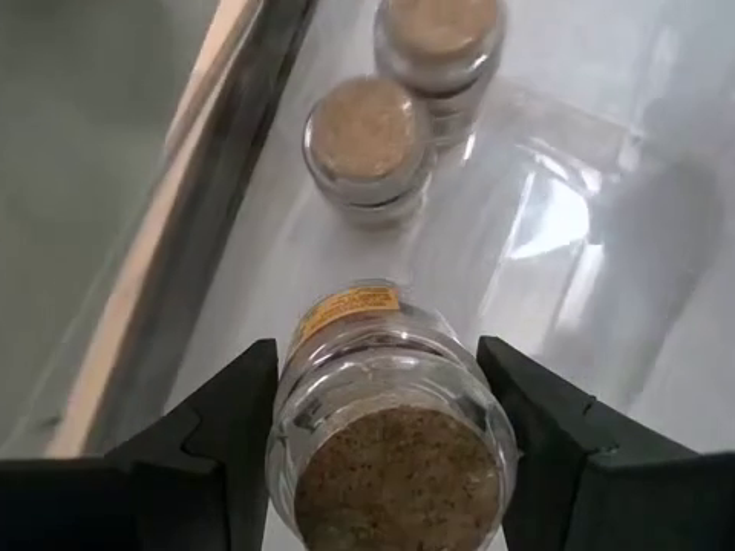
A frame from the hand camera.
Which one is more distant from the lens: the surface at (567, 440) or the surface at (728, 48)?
surface at (728, 48)
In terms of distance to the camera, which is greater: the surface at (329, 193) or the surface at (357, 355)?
surface at (329, 193)
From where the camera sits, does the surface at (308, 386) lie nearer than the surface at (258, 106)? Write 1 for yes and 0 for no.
1
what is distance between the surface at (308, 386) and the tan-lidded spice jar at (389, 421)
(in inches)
0.6
